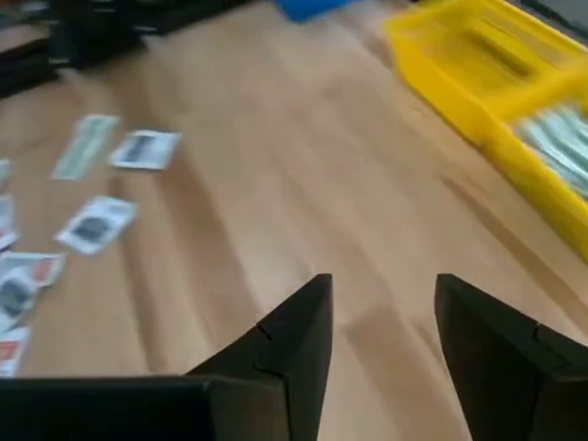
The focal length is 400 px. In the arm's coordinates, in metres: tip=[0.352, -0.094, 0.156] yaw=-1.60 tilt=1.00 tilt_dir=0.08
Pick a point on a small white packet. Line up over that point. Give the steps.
Small white packet: pixel (105, 214)
Going straight down, the gripper lands at: (410, 408)
Offset right in the image ≈ -0.258 m
Offset up in the image ≈ 0.162 m
Image right, in the arm's axes = (cos(yaw), sin(yaw)) = (cos(-1.60), sin(-1.60)) = (-0.029, -1.000)
Image up, in the arm's axes = (-sin(yaw), cos(yaw)) = (1.000, -0.029)
Move = offset right × image right + offset up × image up = -0.258 × (-0.029, -1.000) + 0.162 × (1.000, -0.029) = (0.169, 0.253) m
Target = tip + move = (0.352, -0.094) + (0.169, 0.253) = (0.521, 0.159) m
Length of the move = √(0.169² + 0.253²) = 0.304 m
Lined up before the move (within 0.02 m)? 0.304 ≥ 0.02, so no
